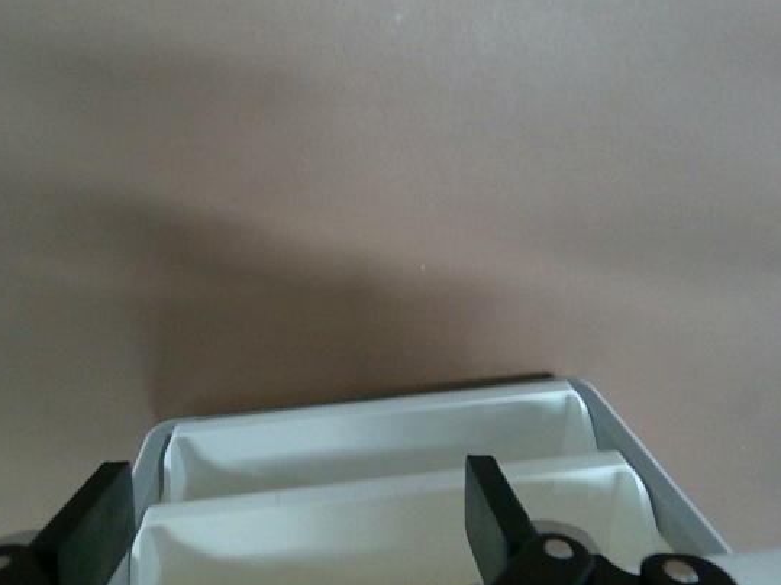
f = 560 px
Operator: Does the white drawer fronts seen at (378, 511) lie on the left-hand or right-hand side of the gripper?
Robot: right
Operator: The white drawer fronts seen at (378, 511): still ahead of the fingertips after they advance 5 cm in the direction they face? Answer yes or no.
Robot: yes
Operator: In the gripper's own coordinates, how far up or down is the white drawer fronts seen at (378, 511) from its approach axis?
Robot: down by 7.7 cm
